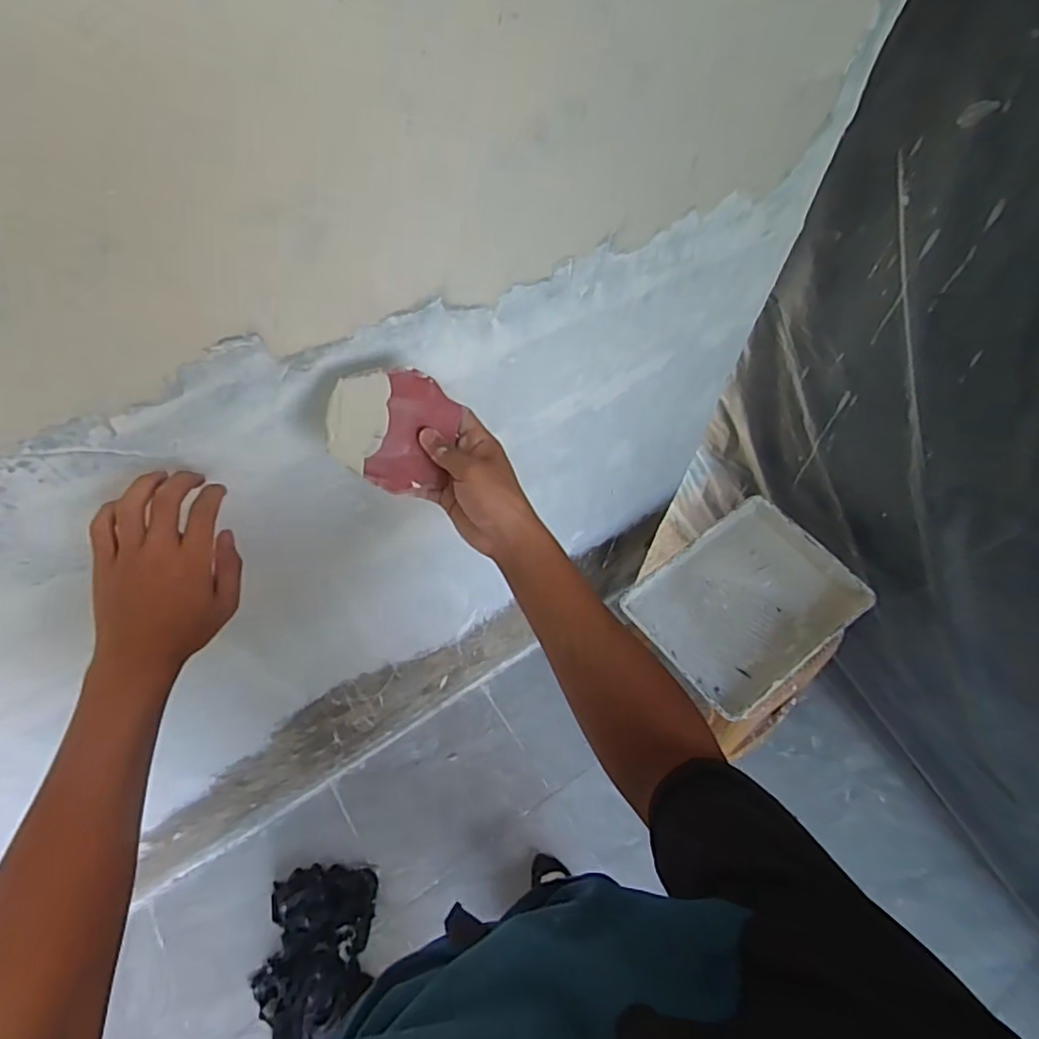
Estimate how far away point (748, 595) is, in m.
1.030
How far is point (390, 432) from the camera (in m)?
0.471
